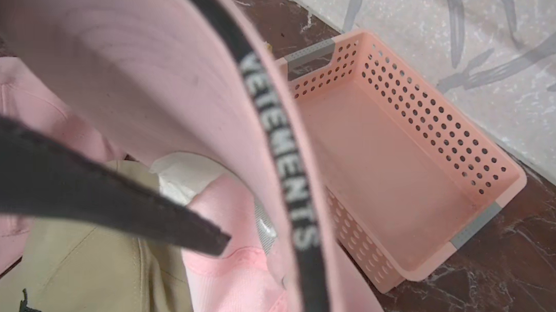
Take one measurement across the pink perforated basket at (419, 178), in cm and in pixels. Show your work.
Real span ~ 29.4 cm
Opposite edges: (290, 55), (463, 243)
Span in the image = sqrt((463 - 290)**2 + (243 - 55)**2) = 255 px
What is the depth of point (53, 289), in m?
0.26
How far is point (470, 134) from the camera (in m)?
0.44
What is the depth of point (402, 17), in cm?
56.9
